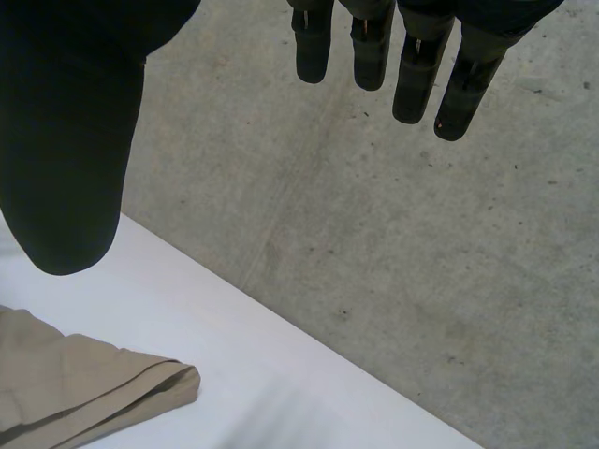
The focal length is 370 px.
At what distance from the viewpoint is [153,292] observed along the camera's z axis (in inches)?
25.26

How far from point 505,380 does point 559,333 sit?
0.12 m

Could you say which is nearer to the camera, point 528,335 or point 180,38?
point 528,335

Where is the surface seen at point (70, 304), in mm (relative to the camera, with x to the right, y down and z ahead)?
(-329, 121, 534)

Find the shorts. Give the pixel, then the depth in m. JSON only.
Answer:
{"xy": [103, 393], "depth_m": 0.395}

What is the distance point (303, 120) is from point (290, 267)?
29.2 centimetres

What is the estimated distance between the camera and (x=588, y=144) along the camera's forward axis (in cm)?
56.2

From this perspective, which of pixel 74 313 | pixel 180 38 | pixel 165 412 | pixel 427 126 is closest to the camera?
pixel 165 412

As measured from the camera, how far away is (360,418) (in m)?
0.56

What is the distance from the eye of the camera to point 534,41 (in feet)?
1.90

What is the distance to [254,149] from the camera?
0.75 metres

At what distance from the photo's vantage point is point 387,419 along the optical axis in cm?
59.4

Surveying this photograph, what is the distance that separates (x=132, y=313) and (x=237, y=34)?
576 millimetres

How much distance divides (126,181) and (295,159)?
0.42 metres

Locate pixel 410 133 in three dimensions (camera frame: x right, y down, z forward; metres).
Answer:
(0.202, -0.156, 0.650)

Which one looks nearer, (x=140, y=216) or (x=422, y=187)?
(x=422, y=187)

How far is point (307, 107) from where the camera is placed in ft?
2.33

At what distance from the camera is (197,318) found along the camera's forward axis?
0.62m
